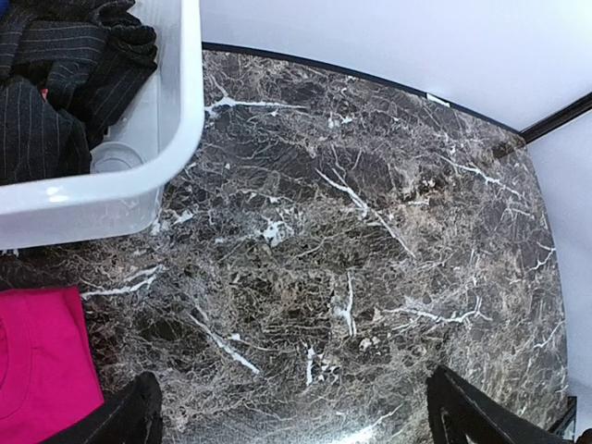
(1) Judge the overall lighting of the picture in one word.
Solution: Bright
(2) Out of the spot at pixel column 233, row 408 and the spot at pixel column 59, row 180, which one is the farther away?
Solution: spot at pixel column 233, row 408
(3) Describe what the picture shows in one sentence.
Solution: A dark marbled surface with white veins holds a white bin containing dark striped fabric, with a folded bright pink cloth near the lower left and dark gripper tips at the bottom edge.
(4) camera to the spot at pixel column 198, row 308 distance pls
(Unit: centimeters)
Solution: 27.7
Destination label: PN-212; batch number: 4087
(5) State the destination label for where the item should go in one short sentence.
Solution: The destination label is PN-212.
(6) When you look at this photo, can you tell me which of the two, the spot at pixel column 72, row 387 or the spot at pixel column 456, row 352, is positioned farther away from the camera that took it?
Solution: spot at pixel column 456, row 352
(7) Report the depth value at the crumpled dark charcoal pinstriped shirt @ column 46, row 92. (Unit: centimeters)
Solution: 18.2
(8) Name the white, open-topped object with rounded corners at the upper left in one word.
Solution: Bin
